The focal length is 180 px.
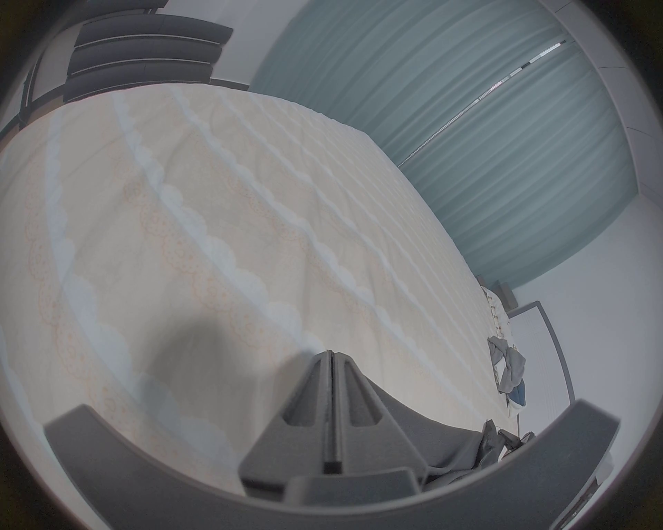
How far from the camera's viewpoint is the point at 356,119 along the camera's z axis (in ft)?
3.811

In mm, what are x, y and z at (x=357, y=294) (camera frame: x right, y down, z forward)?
(26, 28, 169)

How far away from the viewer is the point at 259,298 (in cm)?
10.6

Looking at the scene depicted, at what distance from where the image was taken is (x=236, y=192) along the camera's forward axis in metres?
0.133

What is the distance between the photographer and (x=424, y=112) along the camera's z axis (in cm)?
96.1

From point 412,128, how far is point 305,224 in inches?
57.42

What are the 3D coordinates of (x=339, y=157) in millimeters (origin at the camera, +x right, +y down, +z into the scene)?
(19, -231, 350)

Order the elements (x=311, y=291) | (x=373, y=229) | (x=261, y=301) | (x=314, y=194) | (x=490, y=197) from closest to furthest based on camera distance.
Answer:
1. (x=261, y=301)
2. (x=311, y=291)
3. (x=314, y=194)
4. (x=373, y=229)
5. (x=490, y=197)

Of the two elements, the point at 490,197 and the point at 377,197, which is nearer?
the point at 377,197

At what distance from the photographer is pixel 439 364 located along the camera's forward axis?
0.212m

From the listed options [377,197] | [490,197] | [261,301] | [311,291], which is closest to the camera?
[261,301]

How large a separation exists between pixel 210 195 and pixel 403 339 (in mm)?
230

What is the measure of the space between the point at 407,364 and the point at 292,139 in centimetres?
35.6

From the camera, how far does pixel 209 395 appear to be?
6.3 cm

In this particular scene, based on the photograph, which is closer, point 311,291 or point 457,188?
point 311,291

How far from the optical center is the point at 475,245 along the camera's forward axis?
4.392 feet

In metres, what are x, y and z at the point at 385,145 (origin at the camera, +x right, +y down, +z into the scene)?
(0.420, -0.916, 1.190)

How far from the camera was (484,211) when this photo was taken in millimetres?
1158

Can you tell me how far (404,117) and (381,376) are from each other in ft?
5.158

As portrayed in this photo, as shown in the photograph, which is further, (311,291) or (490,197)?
(490,197)

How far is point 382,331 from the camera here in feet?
0.550

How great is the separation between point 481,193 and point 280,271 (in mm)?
1673

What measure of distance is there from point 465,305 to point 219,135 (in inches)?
28.04
